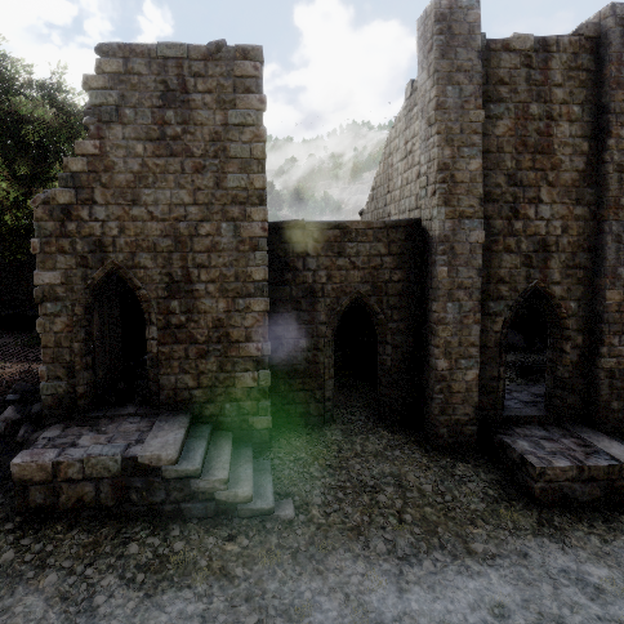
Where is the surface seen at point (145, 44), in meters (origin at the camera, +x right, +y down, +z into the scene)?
(-4.30, -6.89, 9.88)

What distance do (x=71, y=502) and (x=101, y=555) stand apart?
4.61ft

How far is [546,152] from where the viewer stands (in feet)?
39.3

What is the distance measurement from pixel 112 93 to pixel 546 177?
12.2 metres

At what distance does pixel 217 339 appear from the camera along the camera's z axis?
11300mm

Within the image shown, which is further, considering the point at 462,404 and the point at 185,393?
the point at 462,404

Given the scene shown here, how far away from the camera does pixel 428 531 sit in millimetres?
9893

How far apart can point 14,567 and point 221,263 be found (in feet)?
24.7

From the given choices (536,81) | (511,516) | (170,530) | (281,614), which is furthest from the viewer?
(536,81)

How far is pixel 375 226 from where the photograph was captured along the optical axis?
1254cm

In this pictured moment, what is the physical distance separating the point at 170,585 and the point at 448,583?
17.6 ft

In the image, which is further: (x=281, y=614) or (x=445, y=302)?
(x=445, y=302)

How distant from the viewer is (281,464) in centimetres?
1140

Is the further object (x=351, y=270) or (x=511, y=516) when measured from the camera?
(x=351, y=270)

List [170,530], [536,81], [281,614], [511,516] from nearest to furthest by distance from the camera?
1. [281,614]
2. [170,530]
3. [511,516]
4. [536,81]

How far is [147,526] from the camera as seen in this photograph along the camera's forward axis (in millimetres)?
9137

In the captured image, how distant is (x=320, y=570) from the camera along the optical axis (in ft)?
28.5

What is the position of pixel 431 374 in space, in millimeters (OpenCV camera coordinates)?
(3471, 1771, 12467)

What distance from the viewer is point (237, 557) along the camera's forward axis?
8.73 m

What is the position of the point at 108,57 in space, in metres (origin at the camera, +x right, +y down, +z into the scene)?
(-5.19, -6.52, 9.81)

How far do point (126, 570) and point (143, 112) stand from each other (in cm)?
1031

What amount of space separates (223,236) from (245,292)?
1615 mm

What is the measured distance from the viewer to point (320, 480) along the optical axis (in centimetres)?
1102
